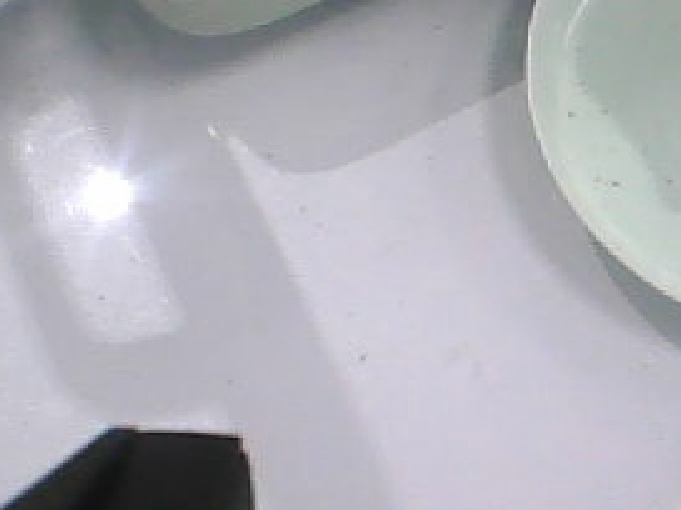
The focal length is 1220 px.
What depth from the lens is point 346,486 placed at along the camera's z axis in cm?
36.8

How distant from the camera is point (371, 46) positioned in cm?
42.1

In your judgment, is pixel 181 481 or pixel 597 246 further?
pixel 597 246

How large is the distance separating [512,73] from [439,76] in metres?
0.025

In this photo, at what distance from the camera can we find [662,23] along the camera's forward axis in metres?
0.401

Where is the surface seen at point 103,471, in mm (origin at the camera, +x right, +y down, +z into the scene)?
(-20, 18, 106)

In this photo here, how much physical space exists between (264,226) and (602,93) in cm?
11.9

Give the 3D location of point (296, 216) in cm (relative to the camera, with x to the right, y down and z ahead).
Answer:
(-1.4, -1.3, 40.3)

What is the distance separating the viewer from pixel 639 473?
355 mm

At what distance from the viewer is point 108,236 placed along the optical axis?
0.411m

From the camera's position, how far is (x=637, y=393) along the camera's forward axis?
36.4 cm

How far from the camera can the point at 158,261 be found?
0.405 metres

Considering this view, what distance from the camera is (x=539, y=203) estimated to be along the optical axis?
391 millimetres

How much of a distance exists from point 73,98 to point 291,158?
0.261 feet

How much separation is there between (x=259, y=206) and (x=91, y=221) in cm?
5.5

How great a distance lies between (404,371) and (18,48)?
18.0 centimetres

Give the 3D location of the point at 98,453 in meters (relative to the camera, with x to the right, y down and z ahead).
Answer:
(-0.020, 0.017, 0.109)

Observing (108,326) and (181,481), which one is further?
(108,326)

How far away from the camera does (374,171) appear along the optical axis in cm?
40.5

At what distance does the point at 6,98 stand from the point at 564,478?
0.750ft
